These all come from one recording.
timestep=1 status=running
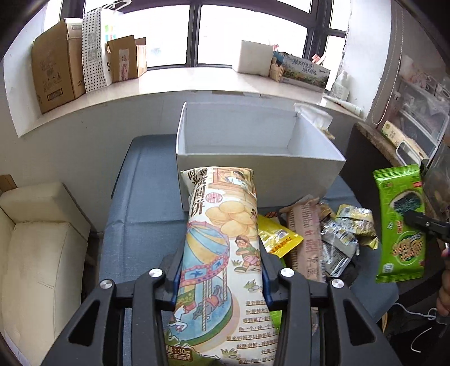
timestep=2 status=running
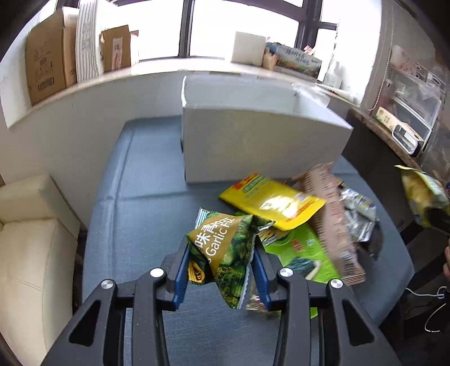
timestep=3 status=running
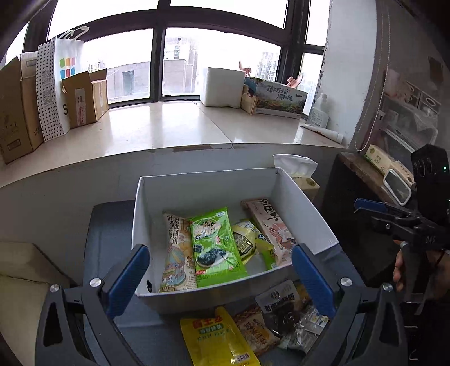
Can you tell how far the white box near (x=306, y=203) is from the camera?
0.290 metres.
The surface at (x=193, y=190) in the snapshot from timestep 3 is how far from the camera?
0.332 metres.
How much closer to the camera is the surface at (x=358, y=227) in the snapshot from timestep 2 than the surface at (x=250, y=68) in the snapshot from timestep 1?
0.486 metres.
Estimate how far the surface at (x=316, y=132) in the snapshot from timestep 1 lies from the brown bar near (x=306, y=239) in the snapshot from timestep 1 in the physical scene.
0.247 metres.
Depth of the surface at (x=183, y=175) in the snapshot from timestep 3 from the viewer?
0.305 metres.
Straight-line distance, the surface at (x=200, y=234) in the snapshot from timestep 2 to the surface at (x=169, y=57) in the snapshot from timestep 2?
1.001 metres.
